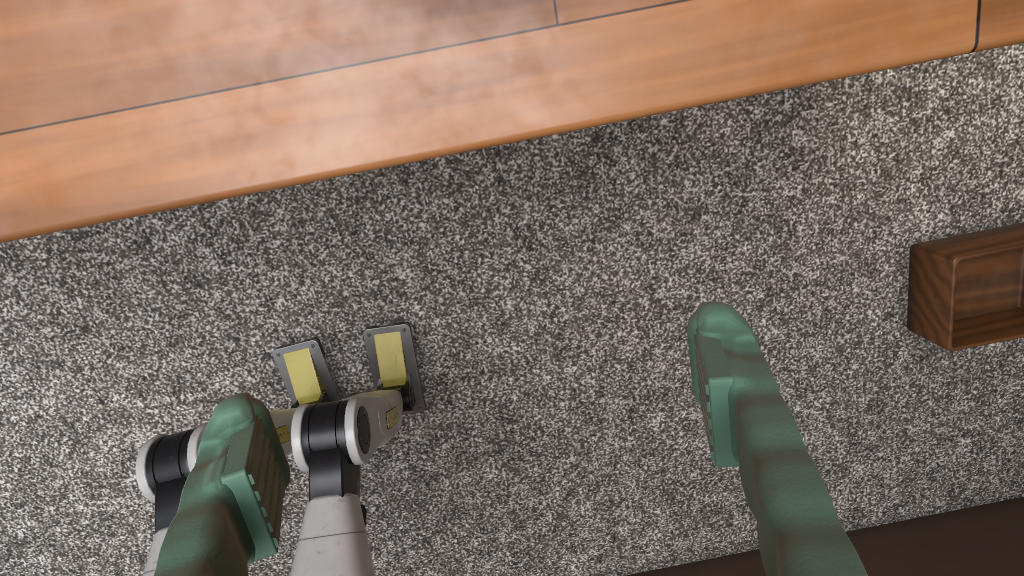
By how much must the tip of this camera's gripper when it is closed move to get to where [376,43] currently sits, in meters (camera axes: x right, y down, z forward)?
(-0.094, -0.218, 0.255)

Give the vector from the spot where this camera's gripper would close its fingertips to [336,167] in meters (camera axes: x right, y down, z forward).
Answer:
(-0.133, -0.129, 0.281)

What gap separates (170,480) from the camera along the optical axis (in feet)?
2.494

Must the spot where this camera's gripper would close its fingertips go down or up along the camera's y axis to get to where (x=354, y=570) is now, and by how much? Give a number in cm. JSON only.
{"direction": "down", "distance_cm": 31.4}

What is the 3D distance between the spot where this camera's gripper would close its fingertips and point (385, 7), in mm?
357

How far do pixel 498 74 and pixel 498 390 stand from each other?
3.266ft

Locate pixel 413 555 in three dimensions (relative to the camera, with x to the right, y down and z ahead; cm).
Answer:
(-25.7, 69.8, 147.6)

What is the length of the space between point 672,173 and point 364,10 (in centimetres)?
91.7

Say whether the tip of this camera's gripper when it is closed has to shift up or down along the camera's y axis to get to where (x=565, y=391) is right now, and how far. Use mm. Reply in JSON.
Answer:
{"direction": "down", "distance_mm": 216}

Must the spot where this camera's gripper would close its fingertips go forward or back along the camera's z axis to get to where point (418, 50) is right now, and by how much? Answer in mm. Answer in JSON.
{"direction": "forward", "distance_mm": 258}

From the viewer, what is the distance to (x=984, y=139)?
123.6 cm

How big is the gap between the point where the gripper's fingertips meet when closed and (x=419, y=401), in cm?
118.4

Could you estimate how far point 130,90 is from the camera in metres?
0.428

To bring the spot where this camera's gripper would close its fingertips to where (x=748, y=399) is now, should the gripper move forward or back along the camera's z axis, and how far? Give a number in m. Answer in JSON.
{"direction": "back", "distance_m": 0.047}

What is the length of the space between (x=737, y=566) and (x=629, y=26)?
150.9 centimetres

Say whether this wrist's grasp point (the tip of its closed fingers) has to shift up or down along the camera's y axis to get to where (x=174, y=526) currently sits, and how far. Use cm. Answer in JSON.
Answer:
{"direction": "down", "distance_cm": 1.8}

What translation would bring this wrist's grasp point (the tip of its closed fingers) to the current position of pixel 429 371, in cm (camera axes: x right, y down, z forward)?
(-18.4, 16.3, 114.7)

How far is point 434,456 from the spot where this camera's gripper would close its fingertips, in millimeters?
1289

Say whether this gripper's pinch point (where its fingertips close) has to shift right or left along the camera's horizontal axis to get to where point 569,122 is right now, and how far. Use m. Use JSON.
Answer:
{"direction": "right", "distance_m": 0.055}

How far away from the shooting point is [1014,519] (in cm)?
148.0
